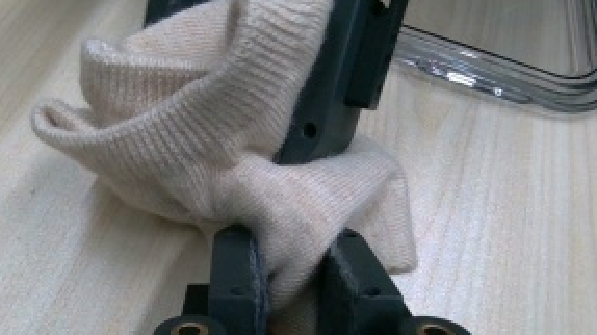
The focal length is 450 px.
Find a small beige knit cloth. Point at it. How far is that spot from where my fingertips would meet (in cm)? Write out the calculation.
Where the fingertips would meet: at (283, 263), depth ~ 11.4 cm
Small beige knit cloth: at (175, 134), depth ~ 8.1 cm
Forward = object depth - fingertip depth = 8.1 - 11.4 = -3.3 cm
Right of the fingertips ~ -2.2 cm
Down from the fingertips ~ -2.5 cm
Distance = sqrt(forward**2 + right**2 + down**2) = sqrt((-3.3)**2 + (-2.2)**2 + (-2.5)**2) = 4.7 cm
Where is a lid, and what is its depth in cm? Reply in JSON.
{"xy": [512, 40], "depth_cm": 17.5}
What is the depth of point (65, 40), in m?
0.143
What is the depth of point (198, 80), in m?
0.078
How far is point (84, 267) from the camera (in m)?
0.113
